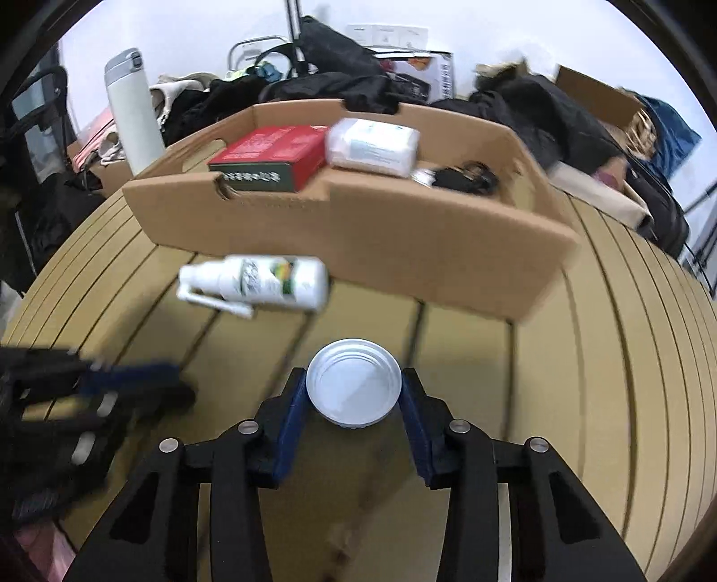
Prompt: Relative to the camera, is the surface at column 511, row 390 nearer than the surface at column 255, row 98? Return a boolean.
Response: True

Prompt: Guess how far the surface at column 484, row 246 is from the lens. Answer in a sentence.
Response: From the lens, the surface at column 484, row 246 is about 110 mm away.

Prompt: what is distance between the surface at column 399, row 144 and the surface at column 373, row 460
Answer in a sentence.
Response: A string stretched from the surface at column 399, row 144 to the surface at column 373, row 460 would measure 234 mm.

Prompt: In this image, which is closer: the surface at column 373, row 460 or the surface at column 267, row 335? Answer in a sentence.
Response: Out of the surface at column 373, row 460 and the surface at column 267, row 335, closest to the camera is the surface at column 373, row 460.

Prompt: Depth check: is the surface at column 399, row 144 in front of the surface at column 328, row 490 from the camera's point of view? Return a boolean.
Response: False

